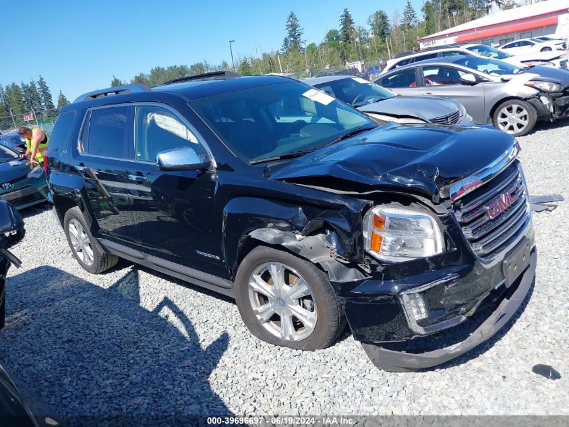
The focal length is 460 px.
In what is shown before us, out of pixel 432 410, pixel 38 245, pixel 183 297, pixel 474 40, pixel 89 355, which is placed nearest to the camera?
pixel 432 410

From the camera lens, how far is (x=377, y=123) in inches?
164

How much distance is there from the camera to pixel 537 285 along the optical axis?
3.65 metres

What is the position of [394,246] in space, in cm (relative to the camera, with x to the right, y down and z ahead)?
(62, 19, 261)

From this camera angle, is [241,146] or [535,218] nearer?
[241,146]

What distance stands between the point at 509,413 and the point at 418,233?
1.08 m

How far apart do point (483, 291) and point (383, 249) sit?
65 cm

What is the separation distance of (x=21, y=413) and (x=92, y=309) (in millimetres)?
2966

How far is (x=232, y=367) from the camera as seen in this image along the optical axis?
10.9 ft

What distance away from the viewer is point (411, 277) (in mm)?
2569

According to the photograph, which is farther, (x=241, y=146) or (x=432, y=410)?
(x=241, y=146)

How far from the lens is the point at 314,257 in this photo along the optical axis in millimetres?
2854

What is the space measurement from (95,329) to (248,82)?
268 centimetres

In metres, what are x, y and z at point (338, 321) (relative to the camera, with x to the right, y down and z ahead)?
(0.35, 0.70, 2.97)

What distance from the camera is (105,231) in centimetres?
491

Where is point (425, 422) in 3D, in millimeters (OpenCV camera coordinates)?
(778, 1151, 2534)

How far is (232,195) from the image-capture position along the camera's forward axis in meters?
3.28

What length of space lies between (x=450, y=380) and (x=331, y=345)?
795 mm

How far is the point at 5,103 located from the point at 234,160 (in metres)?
77.8

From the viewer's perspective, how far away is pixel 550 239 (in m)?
4.42

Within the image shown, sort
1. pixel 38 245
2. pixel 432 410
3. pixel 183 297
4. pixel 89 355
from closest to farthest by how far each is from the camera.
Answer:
pixel 432 410, pixel 89 355, pixel 183 297, pixel 38 245

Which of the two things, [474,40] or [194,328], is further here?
[474,40]

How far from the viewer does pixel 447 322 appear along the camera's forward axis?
103 inches
